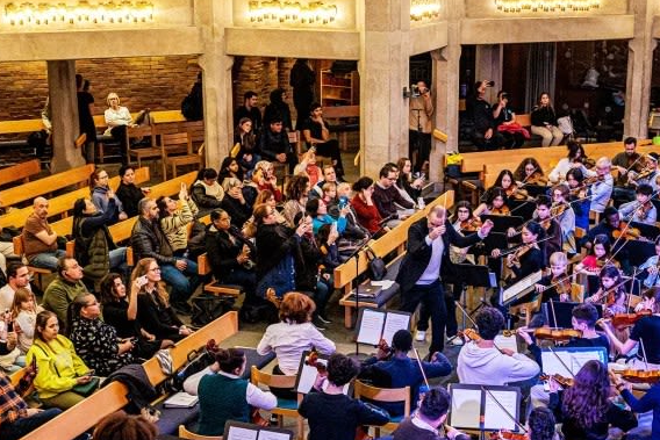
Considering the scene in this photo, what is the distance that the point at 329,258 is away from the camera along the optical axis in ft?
40.5

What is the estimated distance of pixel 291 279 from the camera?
11864 millimetres

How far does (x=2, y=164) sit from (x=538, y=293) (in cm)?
1153

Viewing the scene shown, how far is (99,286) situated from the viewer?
1020cm

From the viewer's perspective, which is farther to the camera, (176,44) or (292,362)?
(176,44)

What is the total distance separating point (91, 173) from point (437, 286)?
6.64 meters

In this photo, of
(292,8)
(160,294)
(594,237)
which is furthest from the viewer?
(292,8)

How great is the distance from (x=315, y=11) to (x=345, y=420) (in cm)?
996

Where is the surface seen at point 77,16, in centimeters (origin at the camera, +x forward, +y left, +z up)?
(1578, 326, 262)

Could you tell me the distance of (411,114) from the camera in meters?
17.7

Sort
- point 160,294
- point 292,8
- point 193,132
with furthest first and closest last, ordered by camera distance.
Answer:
point 193,132, point 292,8, point 160,294

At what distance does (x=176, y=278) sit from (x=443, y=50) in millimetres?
7478

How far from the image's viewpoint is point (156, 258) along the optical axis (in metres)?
11.8

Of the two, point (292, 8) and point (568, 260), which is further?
point (292, 8)

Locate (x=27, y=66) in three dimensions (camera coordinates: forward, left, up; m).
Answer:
(20.34, 5.04, 2.54)

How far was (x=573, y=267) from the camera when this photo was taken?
1118cm

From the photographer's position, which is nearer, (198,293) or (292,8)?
(198,293)

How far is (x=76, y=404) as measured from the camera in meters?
8.41

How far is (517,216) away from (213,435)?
5717 mm

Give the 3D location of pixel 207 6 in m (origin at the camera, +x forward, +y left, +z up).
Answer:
(16.64, 1.67, 2.93)

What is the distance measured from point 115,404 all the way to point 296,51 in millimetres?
8869

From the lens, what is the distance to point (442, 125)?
17903 millimetres

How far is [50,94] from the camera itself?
17843 mm
